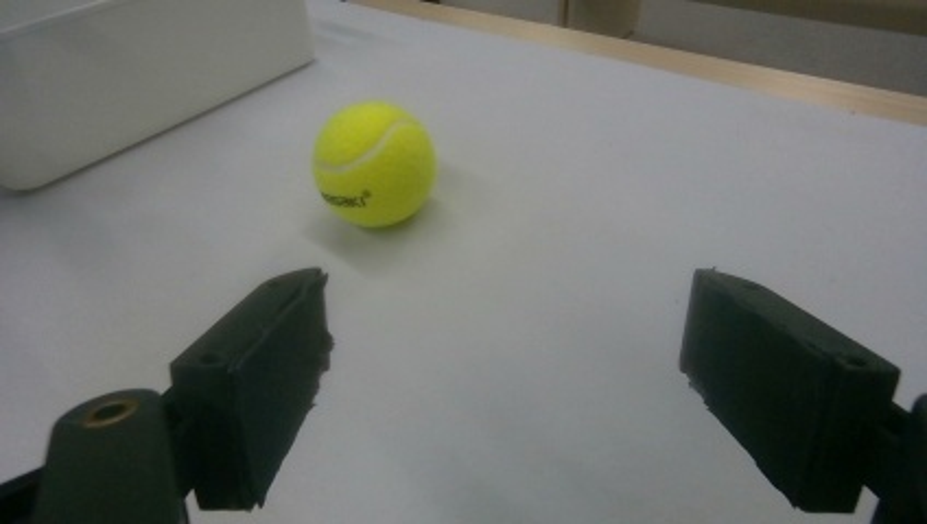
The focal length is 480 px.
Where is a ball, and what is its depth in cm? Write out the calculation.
Position in the image: (374, 164)
Edge pixels: (374, 101), (374, 228)
Size in the image = 228 - 101 = 127 px
Physical size: about 6.5 cm
Distance = focal length * physical size / size in the image = 480 * 6.5 / 127 = 24.6 cm
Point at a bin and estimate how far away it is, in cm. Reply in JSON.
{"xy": [132, 75], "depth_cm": 33.7}
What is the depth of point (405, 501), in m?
0.170
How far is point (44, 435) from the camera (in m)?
0.198
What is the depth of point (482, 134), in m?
0.340
